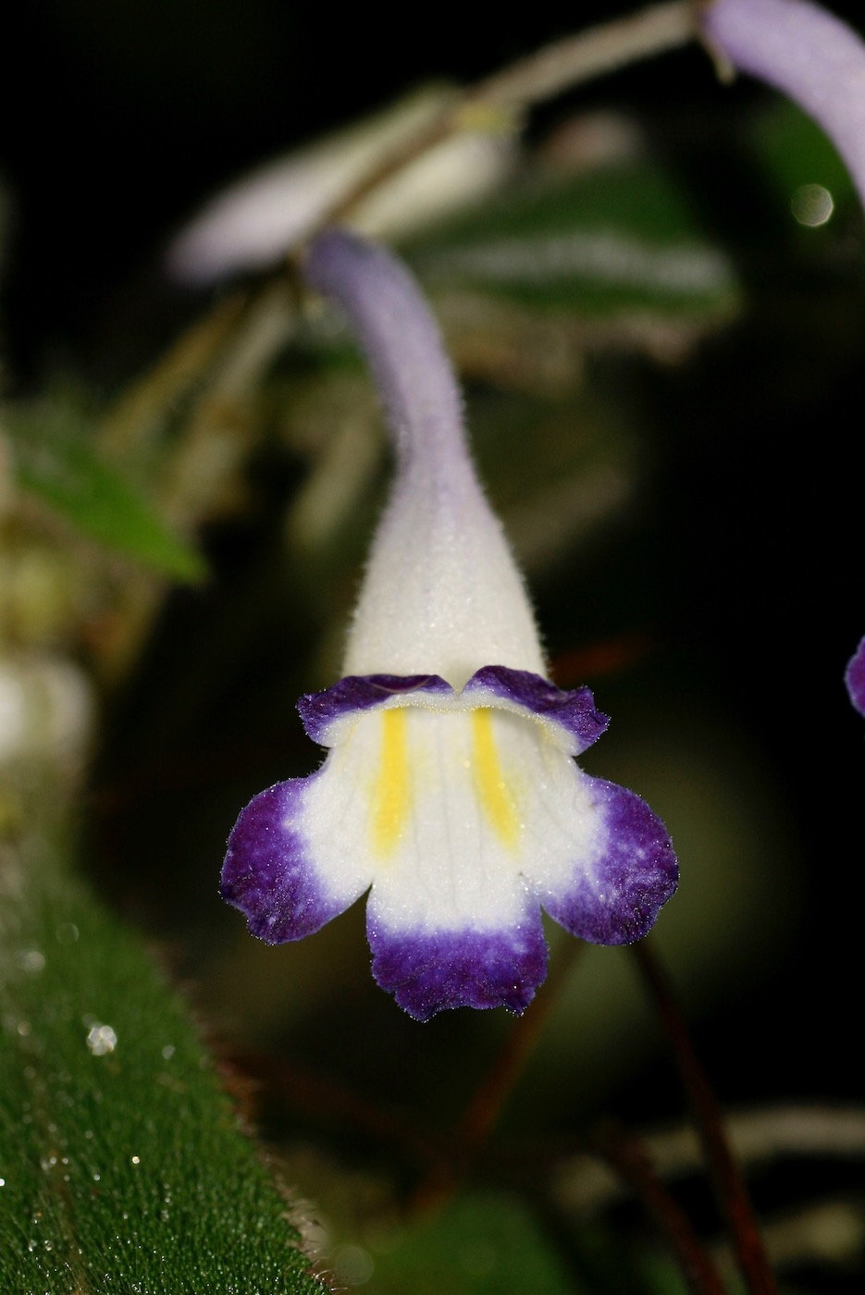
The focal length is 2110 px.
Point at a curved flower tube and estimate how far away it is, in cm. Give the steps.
Location: (441, 729)
Edges: (377, 250), (474, 1001)
Span in pixels = √((474 - 377)² + (1001 - 250)²) = 757 px
True span ≈ 3.1 cm
Distance from the camera = focal length × true span / span in pixels = 2110 × 3.1 / 757 = 8.6 cm
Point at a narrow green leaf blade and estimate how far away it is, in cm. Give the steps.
Location: (93, 494)
Edges: (10, 418), (194, 582)
Span in pixels = √((194 - 10)² + (582 - 418)²) = 246 px
True span ≈ 1.2 cm
Distance from the camera = focal length × true span / span in pixels = 2110 × 1.2 / 246 = 10.3 cm
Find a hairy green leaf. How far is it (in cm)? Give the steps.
Location: (586, 246)
Edges: (418, 243), (729, 262)
Span in pixels = √((729 - 418)² + (262 - 243)²) = 312 px
True span ≈ 1.8 cm
Distance from the camera = focal length × true span / span in pixels = 2110 × 1.8 / 312 = 12.2 cm
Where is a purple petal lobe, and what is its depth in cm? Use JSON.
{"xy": [460, 967], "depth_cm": 8.4}
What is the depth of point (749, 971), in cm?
15.0
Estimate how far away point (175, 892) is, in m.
0.132
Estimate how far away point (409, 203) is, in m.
0.134
